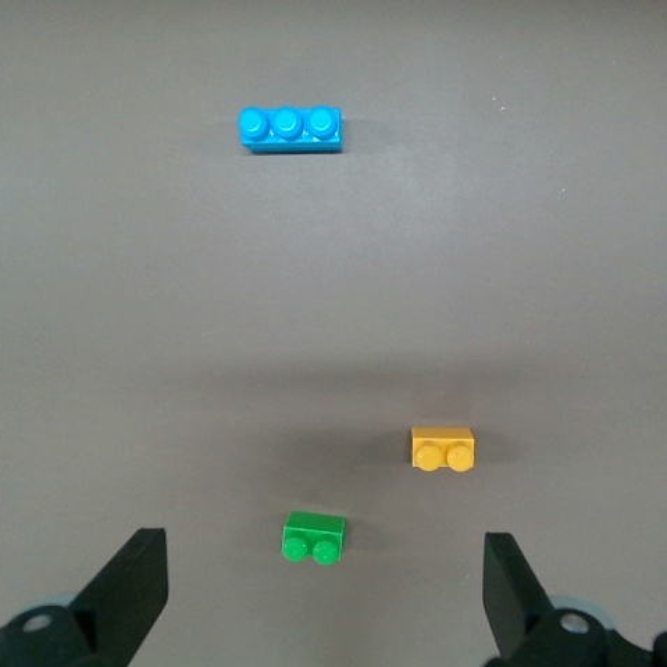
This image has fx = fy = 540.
with the blue brick at pixel (291, 128) stationary, does the gripper need to move left to line up with it? Return a boolean. Answer: true
Looking from the blue brick at pixel (291, 128) in the image, is the yellow block at pixel (443, 449) up or down? Answer: down
In camera terms, the target is the green brick at pixel (313, 538): what left/right, up/down and forward/back move should the yellow block at pixel (443, 449) make to get there? Answer: 13.4 cm to the left, 9.6 cm down and 1.6 cm forward
